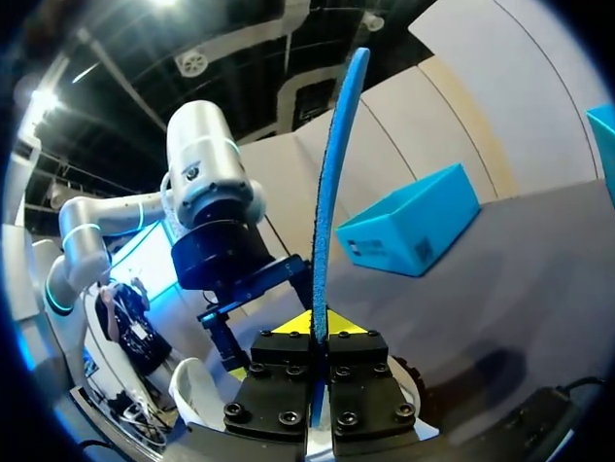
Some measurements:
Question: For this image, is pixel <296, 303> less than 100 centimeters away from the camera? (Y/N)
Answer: Y

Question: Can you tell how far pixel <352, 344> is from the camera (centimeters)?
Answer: Around 7.3 centimeters.

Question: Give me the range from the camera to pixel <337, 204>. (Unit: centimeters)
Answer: Maybe 197.7 centimeters.

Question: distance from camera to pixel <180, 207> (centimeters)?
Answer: Roughly 18.3 centimeters from the viewpoint.

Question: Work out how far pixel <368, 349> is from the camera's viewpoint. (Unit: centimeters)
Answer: Estimated at 6.9 centimeters.

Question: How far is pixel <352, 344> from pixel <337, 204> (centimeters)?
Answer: About 194.8 centimeters, straight-line.

